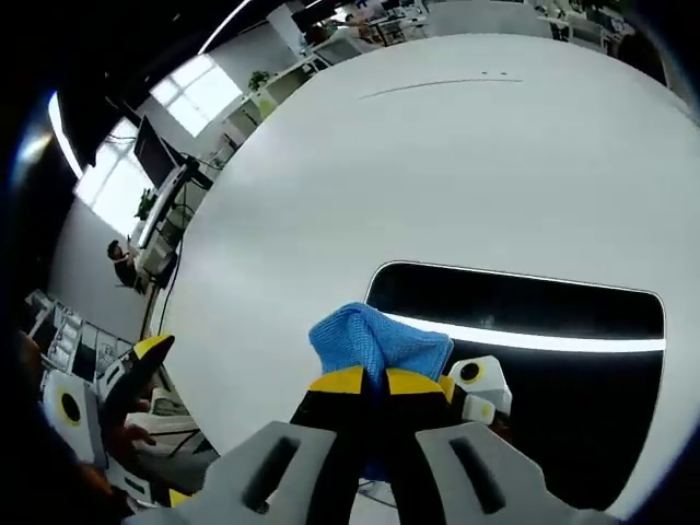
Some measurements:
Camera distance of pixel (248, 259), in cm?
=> 26.5 cm
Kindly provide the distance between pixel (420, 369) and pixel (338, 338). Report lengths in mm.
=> 50 mm
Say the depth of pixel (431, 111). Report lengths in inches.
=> 10.1 in
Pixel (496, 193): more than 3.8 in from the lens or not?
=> Yep
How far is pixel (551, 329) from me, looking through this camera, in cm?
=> 9.8 cm
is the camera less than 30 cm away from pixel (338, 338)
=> Yep
